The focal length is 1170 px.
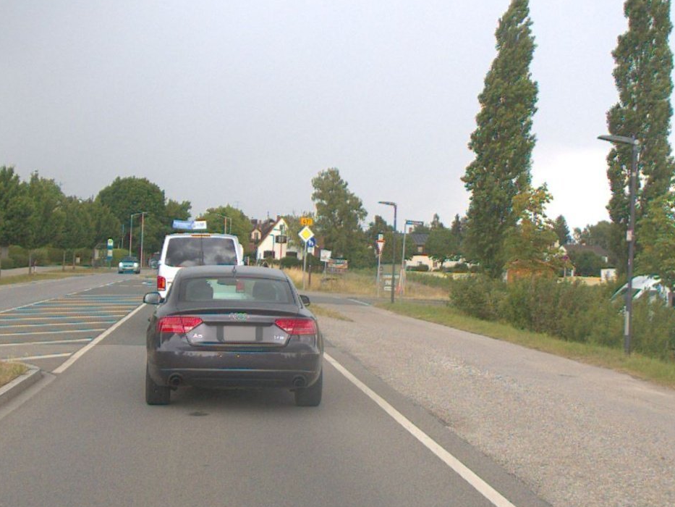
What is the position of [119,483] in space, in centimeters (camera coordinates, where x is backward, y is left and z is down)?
(-774, 146, 147)

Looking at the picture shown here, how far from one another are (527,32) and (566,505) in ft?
181

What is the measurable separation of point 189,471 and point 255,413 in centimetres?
296

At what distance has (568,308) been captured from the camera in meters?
38.1

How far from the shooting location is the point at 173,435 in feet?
32.2

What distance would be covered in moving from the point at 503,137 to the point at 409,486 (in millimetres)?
53421

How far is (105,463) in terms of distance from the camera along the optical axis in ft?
27.9

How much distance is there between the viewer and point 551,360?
21.6m

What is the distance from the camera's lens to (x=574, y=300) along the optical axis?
126 feet

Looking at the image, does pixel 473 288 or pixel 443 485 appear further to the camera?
pixel 473 288

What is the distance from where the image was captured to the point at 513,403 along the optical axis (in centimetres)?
1348

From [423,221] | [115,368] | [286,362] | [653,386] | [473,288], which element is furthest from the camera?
[423,221]

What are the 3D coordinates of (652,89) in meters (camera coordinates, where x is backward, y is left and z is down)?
(-59.85, -15.69, -7.80)

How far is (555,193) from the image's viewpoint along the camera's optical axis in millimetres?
45645

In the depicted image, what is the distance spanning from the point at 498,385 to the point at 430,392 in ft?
6.45

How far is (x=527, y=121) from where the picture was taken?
60.6m

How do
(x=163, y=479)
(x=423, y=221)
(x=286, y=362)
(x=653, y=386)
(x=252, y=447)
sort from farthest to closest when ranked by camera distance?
(x=423, y=221) → (x=653, y=386) → (x=286, y=362) → (x=252, y=447) → (x=163, y=479)

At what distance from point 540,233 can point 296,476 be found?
123ft

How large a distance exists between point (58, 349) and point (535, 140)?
44.5m

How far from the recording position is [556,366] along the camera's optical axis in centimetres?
2056

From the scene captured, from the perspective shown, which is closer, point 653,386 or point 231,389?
point 231,389

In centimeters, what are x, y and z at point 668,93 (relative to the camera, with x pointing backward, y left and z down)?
(-6138, -1690, -778)

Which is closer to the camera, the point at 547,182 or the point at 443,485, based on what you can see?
the point at 443,485
